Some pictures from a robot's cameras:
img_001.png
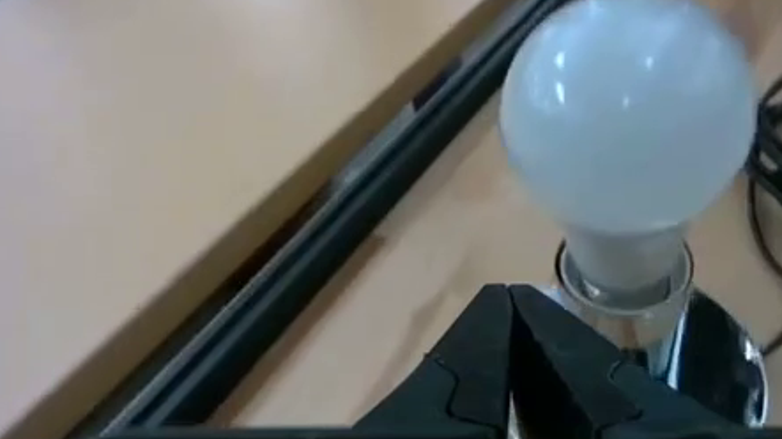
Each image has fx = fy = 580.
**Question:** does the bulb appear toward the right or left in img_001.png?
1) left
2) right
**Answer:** 2

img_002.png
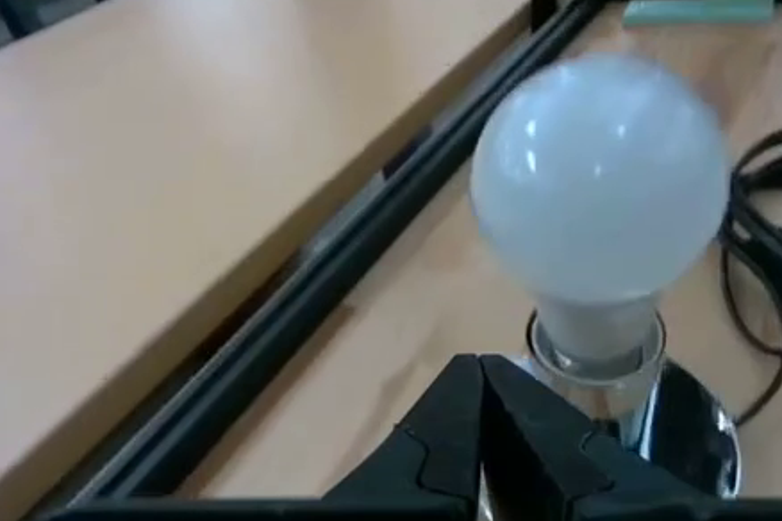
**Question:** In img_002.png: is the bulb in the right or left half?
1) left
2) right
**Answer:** 2

